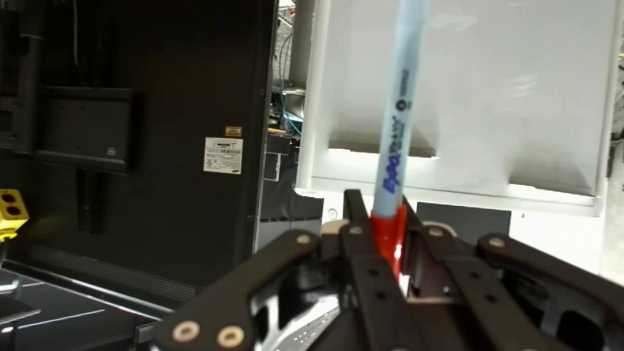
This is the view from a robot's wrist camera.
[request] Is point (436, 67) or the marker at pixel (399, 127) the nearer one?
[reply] The marker at pixel (399, 127)
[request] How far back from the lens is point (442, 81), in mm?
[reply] 1028mm
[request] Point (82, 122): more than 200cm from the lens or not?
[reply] No
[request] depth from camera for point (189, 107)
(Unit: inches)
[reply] 28.9in
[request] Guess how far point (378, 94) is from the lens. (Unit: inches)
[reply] 39.9in
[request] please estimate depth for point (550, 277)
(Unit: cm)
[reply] 10.2cm
